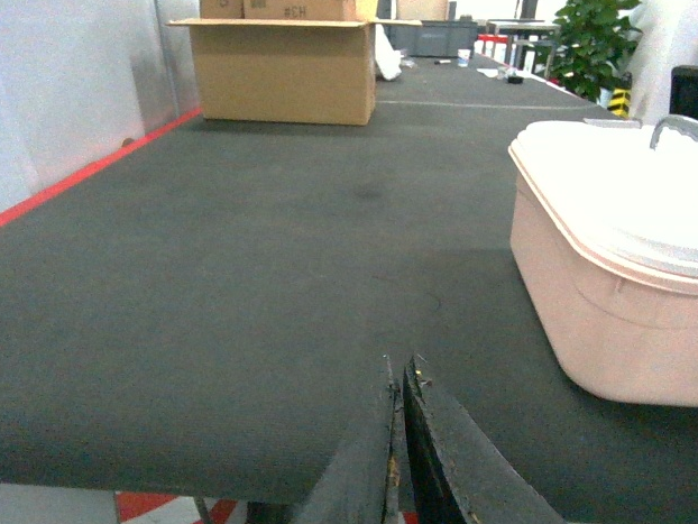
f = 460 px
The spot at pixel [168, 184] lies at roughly 84 centimetres from the camera.
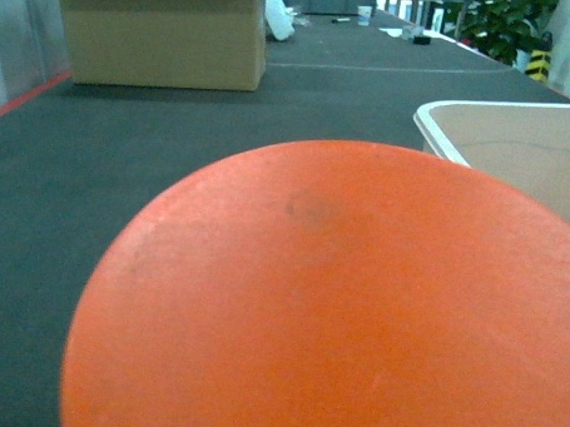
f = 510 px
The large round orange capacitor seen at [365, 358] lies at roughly 6 centimetres from the camera.
